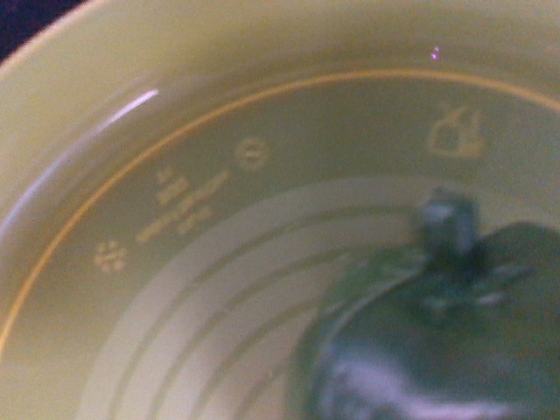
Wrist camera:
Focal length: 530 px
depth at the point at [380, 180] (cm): 10
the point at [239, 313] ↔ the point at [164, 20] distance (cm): 5
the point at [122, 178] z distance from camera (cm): 10
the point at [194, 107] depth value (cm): 10
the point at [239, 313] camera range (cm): 10
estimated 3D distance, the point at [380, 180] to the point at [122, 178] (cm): 5
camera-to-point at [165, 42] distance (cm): 9
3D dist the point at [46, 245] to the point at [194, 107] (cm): 4
